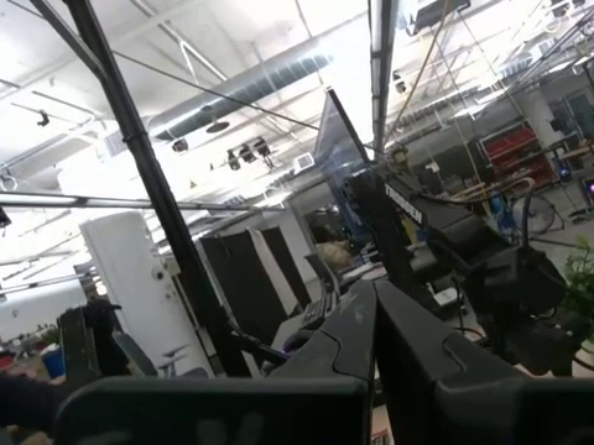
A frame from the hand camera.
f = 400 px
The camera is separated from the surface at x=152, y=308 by 145 inches.
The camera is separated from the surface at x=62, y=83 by 122 inches.
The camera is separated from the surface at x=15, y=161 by 144 inches.
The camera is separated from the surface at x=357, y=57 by 142 inches.
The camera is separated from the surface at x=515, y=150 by 161 inches.
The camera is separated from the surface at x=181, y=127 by 147 inches.
